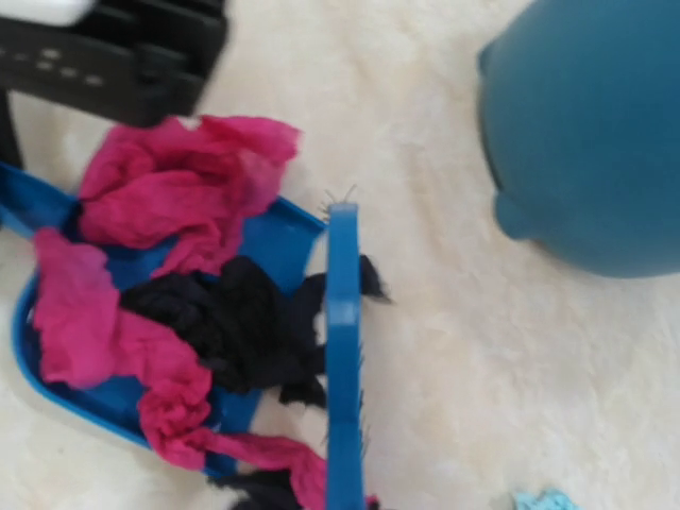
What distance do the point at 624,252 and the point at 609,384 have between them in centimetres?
12.9

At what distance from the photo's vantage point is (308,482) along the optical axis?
0.710 feet

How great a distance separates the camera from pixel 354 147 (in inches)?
11.52

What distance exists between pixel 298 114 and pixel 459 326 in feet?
0.48

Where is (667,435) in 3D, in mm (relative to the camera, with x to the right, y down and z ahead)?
(278, 150, 397)

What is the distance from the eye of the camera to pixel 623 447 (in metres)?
0.36

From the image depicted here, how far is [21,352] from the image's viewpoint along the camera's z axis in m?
0.18

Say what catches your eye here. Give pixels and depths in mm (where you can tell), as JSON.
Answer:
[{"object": "blue hand brush", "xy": [343, 361], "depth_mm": 121}, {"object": "light teal scrap", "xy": [544, 499]}]

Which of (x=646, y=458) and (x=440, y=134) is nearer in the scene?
(x=440, y=134)

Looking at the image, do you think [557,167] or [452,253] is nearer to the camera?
[557,167]

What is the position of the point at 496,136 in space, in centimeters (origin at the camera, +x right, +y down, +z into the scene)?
(9.7, -7.2, 31.5)

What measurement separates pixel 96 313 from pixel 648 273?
0.31 meters

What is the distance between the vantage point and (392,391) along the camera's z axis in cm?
27.0

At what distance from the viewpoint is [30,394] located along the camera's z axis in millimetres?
187

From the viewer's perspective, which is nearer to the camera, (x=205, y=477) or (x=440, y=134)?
(x=205, y=477)

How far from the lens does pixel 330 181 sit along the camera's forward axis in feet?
0.92

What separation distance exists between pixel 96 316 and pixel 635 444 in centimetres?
39.0

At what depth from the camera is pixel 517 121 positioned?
0.29 m
